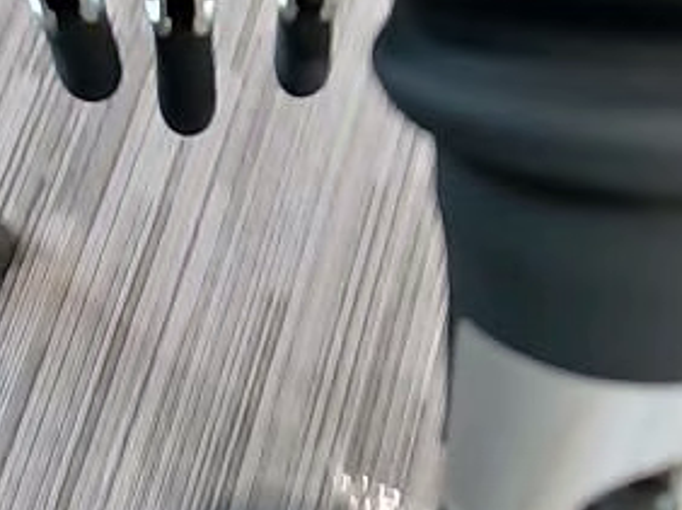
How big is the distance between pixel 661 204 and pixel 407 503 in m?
0.571

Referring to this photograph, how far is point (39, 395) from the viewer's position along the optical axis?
514mm

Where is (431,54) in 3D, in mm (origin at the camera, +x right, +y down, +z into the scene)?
(10, -23, 85)

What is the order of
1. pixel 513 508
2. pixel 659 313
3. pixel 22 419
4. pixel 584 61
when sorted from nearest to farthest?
1. pixel 584 61
2. pixel 659 313
3. pixel 513 508
4. pixel 22 419

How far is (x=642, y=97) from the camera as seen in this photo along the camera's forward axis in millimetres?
87

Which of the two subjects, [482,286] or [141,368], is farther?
[141,368]

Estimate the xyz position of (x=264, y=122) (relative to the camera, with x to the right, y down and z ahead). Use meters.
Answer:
(-0.065, -0.113, 0.614)

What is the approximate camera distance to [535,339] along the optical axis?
0.394ft

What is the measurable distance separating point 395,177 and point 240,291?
18.0cm

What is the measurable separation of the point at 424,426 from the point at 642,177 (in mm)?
573

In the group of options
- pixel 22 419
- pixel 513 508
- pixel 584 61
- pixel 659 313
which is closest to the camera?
pixel 584 61

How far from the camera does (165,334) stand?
1.828 feet

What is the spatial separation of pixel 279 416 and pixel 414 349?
0.451ft

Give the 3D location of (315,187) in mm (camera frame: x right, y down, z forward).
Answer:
(-23, -59, 627)

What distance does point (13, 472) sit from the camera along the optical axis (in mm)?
501

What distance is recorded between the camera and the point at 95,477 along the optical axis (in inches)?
20.63

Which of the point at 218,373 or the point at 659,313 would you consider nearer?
the point at 659,313

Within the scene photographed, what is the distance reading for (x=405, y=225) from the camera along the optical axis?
660mm

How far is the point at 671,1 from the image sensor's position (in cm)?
8.3

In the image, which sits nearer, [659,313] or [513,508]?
[659,313]

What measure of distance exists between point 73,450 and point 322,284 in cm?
23.8

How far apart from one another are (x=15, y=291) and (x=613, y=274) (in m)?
0.493

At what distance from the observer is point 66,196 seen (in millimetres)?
537
